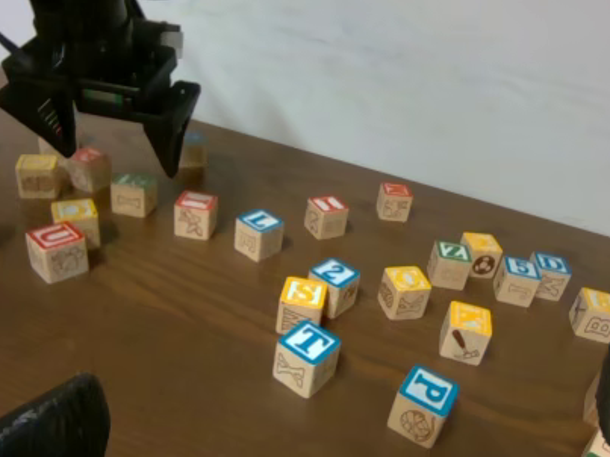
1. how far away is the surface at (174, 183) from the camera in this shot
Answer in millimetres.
527 millimetres
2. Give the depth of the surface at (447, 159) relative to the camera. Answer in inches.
23.4 inches
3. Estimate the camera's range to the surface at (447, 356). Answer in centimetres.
34.9 centimetres
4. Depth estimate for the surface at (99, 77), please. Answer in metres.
0.354 metres
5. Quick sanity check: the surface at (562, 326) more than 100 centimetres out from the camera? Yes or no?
No
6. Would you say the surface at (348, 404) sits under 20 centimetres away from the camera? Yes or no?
No
